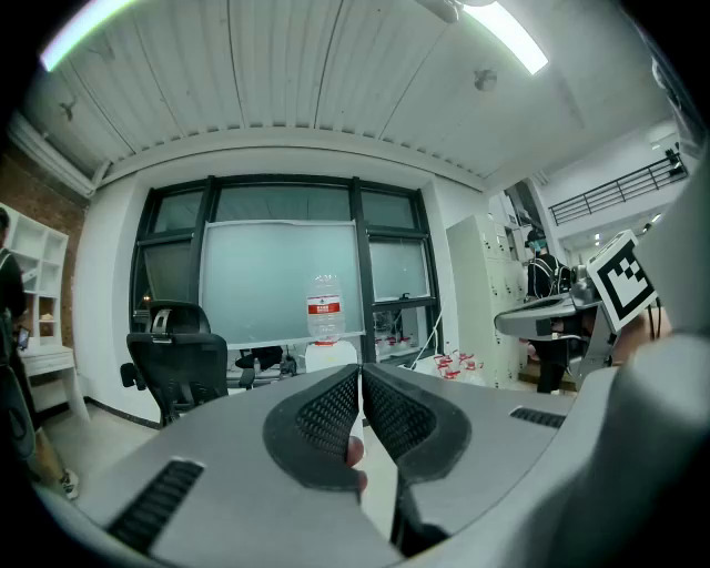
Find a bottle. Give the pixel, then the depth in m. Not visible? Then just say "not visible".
<323, 304>, 0.94 meters

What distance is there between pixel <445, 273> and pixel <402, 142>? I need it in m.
roughly 1.61 meters

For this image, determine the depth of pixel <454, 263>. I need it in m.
roughly 1.64 meters

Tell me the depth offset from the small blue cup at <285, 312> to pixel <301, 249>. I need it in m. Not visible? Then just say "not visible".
not visible

